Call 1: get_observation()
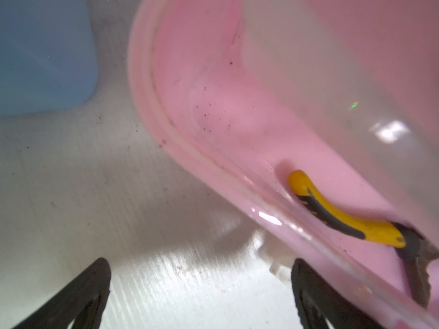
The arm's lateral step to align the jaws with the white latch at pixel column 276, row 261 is 5.1 cm to the right.
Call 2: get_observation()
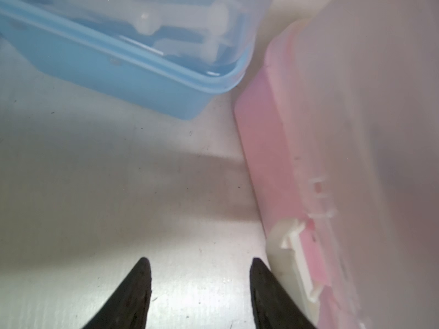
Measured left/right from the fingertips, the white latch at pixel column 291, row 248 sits 5.3 cm to the right.
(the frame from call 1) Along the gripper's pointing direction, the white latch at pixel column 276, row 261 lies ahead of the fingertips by 2.0 cm.
